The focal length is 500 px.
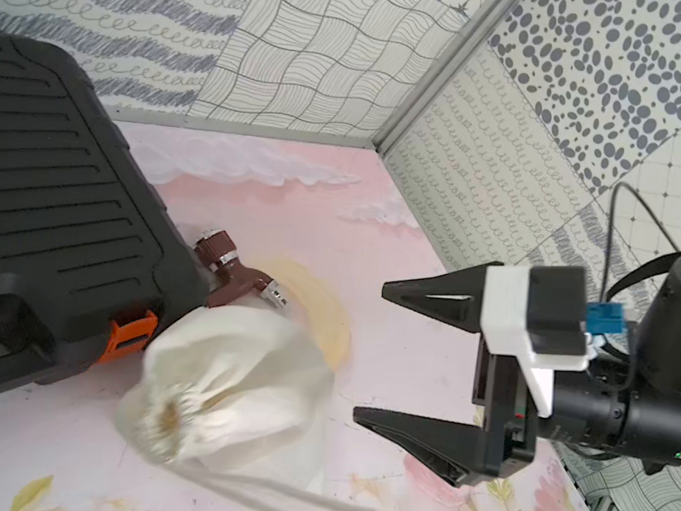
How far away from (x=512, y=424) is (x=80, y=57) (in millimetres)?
555

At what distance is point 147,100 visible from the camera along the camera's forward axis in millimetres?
676

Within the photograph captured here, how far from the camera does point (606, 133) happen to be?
0.719 m

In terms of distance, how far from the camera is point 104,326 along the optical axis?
0.402m

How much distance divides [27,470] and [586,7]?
0.846 metres

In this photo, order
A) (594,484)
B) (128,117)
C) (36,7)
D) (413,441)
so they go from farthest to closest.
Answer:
(594,484), (128,117), (36,7), (413,441)

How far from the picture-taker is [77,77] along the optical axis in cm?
52.0

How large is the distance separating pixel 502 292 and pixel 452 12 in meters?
0.707

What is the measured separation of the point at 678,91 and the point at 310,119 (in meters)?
0.566

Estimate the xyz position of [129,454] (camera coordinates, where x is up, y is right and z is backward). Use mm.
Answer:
(-148, -160, -430)

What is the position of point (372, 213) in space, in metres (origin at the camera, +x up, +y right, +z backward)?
(0.063, 0.059, -0.822)

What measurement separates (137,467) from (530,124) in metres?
0.712

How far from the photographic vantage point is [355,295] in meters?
0.690

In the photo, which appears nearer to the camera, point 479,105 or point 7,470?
point 7,470

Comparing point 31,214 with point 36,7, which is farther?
point 36,7

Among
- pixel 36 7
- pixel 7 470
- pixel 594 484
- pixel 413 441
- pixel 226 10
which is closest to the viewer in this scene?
pixel 413 441

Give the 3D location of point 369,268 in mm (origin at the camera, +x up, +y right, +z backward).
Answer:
(-18, 48, -736)

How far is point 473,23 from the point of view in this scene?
844 mm

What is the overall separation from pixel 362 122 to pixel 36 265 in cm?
64.0

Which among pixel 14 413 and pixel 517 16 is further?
pixel 517 16

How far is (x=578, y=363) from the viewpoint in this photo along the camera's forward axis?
210 millimetres

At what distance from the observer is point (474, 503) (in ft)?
1.931

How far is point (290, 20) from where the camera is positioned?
2.188 ft
